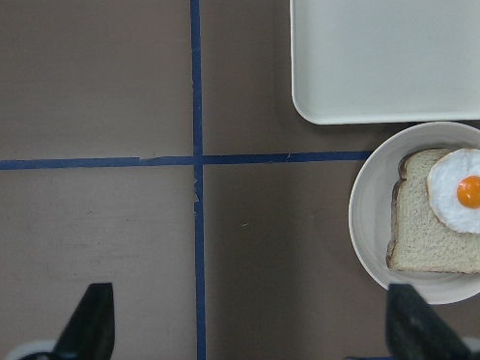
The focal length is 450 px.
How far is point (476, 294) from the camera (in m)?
0.514
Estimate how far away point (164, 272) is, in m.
0.499
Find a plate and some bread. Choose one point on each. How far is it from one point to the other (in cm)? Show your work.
Plate: pixel (378, 176), depth ≈ 49.7 cm
Bread: pixel (423, 245), depth ≈ 48.6 cm
Gap in the image plane ≈ 8.7 cm
Depth gap = 49.7 − 48.6 = 1.1 cm
Distance = √(gap in the image plane² + depth gap²) = √(8.7² + 1.1²) = 8.8 cm
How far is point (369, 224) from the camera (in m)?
0.499
